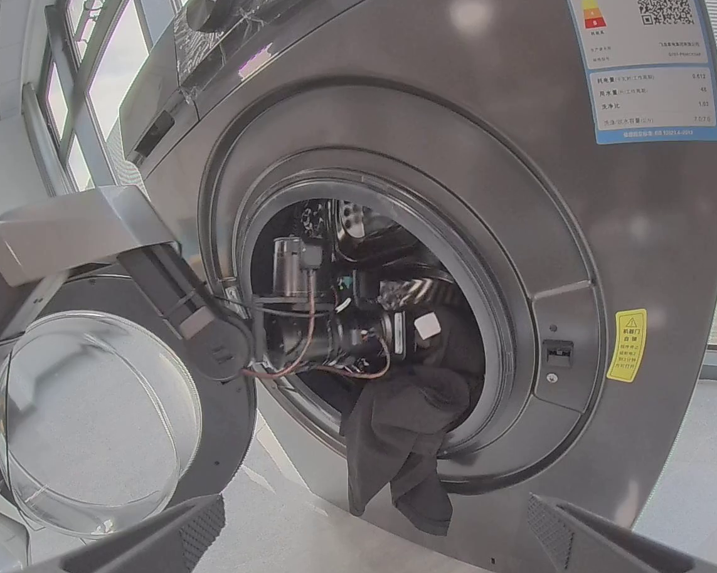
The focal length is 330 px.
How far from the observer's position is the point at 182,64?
26.2cm

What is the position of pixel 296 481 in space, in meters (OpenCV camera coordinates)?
(-0.159, 0.477, 0.710)

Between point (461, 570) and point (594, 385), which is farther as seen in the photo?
point (461, 570)

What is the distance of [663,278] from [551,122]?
0.344 ft

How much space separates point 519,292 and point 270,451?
0.86 metres

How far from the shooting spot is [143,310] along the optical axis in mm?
362

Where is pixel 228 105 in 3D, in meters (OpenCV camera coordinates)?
(-0.113, -0.162, 0.262)

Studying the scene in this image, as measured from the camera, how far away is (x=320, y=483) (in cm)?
57.7

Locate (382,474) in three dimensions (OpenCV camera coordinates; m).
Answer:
(0.025, 0.200, 0.312)

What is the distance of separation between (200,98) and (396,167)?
0.683ft

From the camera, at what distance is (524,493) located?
26.7 centimetres

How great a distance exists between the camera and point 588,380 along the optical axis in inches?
7.53

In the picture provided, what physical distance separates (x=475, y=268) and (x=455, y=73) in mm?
120

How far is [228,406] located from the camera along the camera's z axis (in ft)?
1.39

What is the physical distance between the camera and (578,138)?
0.464ft

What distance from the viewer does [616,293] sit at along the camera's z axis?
0.16 metres

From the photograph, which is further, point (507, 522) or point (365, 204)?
point (507, 522)

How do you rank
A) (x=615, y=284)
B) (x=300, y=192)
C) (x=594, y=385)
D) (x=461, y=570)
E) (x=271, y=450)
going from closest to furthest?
(x=615, y=284)
(x=594, y=385)
(x=300, y=192)
(x=461, y=570)
(x=271, y=450)

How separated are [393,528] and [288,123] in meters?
0.64

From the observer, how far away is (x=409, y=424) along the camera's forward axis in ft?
1.00

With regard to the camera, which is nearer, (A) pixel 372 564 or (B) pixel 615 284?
(B) pixel 615 284

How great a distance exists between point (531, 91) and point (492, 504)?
15.31 inches

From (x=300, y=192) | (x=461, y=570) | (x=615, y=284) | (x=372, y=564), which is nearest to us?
(x=615, y=284)
